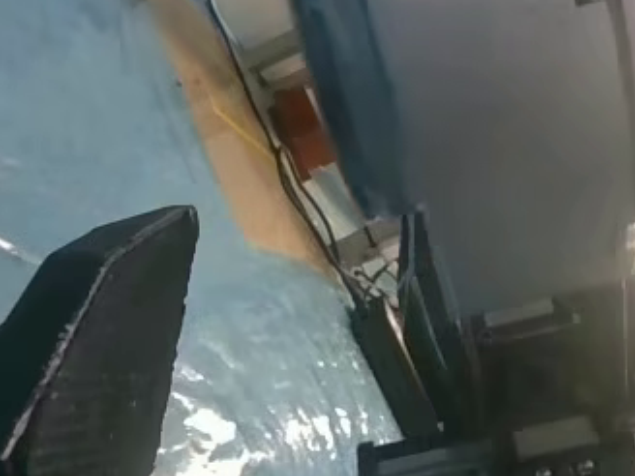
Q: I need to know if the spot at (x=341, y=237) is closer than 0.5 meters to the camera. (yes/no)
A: no
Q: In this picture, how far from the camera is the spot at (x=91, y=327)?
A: about 0.075 meters
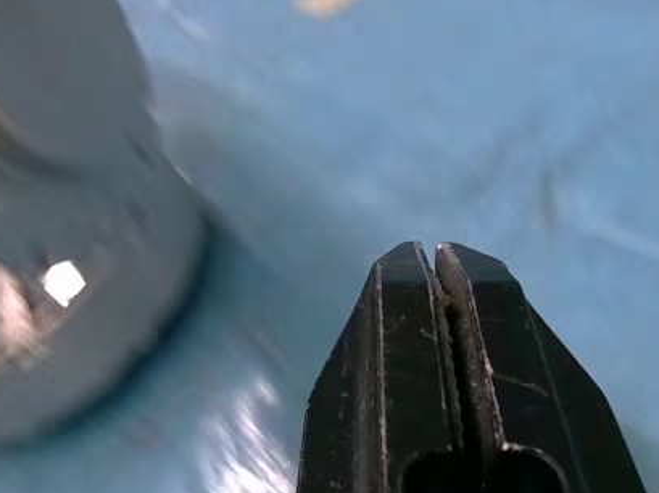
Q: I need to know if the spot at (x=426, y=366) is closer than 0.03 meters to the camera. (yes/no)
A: no
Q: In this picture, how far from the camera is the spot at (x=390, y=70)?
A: about 0.214 meters
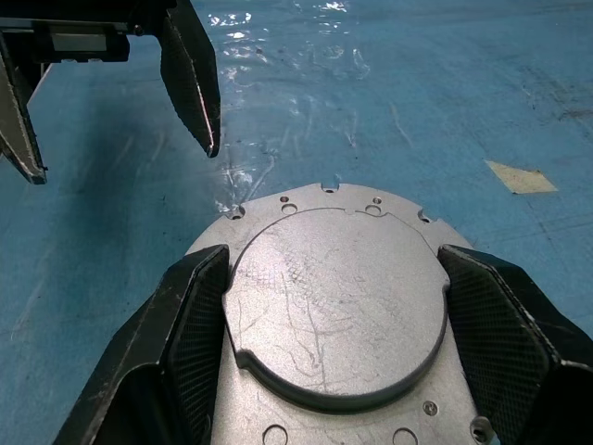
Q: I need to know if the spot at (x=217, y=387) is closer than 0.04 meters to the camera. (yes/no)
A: no
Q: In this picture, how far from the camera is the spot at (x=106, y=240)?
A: about 0.169 meters
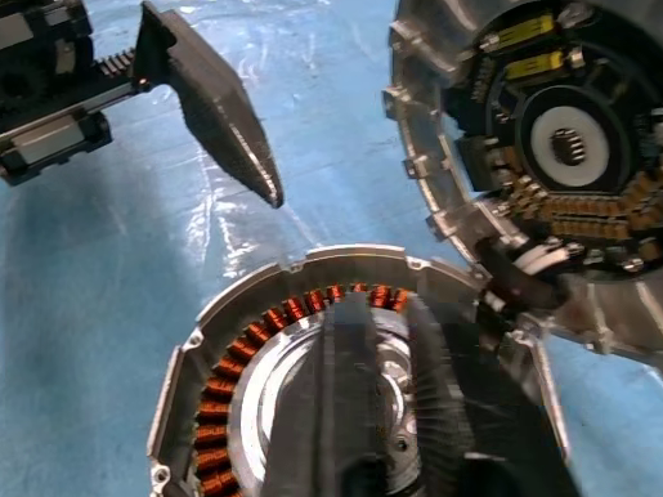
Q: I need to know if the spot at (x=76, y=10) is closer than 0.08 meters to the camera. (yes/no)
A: no
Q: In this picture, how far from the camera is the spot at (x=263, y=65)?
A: about 0.291 meters
